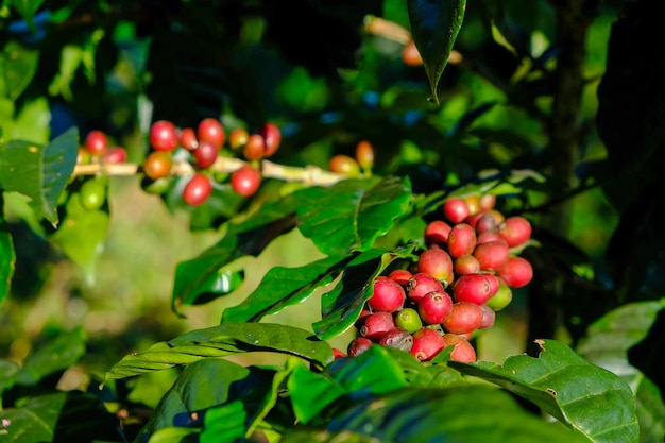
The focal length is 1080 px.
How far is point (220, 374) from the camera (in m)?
0.327
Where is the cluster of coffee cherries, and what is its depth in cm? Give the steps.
Location: (449, 284)
Edge pixels: (350, 356), (519, 216)
Apparent size = √((519 − 350)² + (356 − 216)²) = 219 px
Real size ≈ 7.6 cm
Depth = focal length × real size ÷ apparent size = 1080 × 7.6 ÷ 219 = 37.5 cm
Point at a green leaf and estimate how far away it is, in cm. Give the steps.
Location: (223, 346)
Edge pixels: (106, 372), (325, 342)
Apparent size = √((325 − 106)² + (372 − 342)²) = 221 px
Real size ≈ 6.8 cm
Depth = focal length × real size ÷ apparent size = 1080 × 6.8 ÷ 221 = 33.2 cm
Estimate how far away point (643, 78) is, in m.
0.418
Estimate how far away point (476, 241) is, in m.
0.406
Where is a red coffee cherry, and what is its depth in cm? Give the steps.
Location: (463, 318)
Edge pixels: (443, 327), (481, 309)
Apparent size = √((481 − 443)² + (327 − 309)²) = 42 px
Real size ≈ 1.4 cm
Depth = focal length × real size ÷ apparent size = 1080 × 1.4 ÷ 42 = 36.0 cm
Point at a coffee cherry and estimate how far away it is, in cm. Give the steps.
Location: (475, 288)
Edge pixels: (453, 291), (497, 285)
Apparent size = √((497 − 453)² + (291 − 285)²) = 44 px
Real size ≈ 1.5 cm
Depth = focal length × real size ÷ apparent size = 1080 × 1.5 ÷ 44 = 36.8 cm
